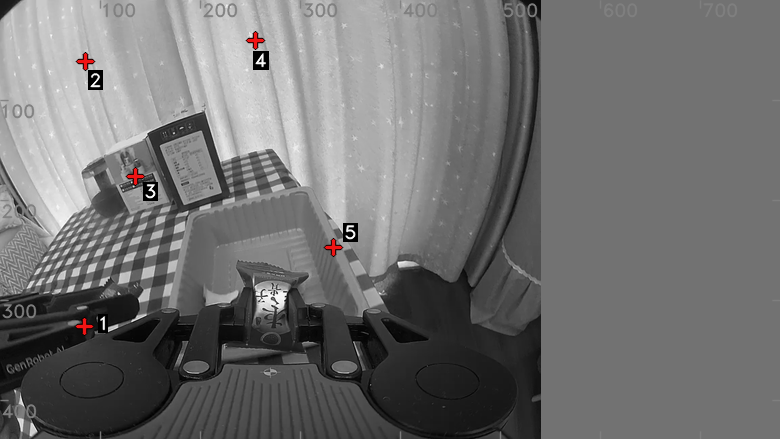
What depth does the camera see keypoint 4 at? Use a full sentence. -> Seen from the camera, keypoint 4 lies at a depth of 555 millimeters.
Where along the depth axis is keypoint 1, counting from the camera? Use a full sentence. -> From where the picture was taken, keypoint 1 is about 100 millimeters away.
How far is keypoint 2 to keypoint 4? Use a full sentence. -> Taking depth into account, keypoint 2 and keypoint 4 are 651 millimeters apart.
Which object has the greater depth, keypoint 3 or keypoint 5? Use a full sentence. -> Checking keypoint 3 against keypoint 5, the farther from the camera turns out to be keypoint 3.
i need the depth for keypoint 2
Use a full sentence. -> The camera sees keypoint 2 at a depth of 577 millimeters.
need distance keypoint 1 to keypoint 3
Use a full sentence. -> The straight-line distance between keypoint 1 and keypoint 3 is 564 millimeters.
